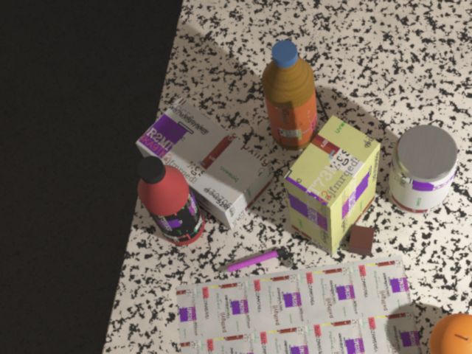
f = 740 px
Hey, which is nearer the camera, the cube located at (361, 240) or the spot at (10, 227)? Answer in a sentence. The cube located at (361, 240) is nearer the lens.
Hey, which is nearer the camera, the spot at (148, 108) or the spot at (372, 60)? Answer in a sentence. The spot at (372, 60) is nearer the lens.
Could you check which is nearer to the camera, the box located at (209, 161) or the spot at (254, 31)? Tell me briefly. The box located at (209, 161), by the look of it.
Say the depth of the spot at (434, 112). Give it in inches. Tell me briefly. Maybe 40.7 in.
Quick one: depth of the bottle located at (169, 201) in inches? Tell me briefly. Around 34.5 in.
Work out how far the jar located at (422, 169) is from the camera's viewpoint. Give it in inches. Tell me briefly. 34.5 in or so.
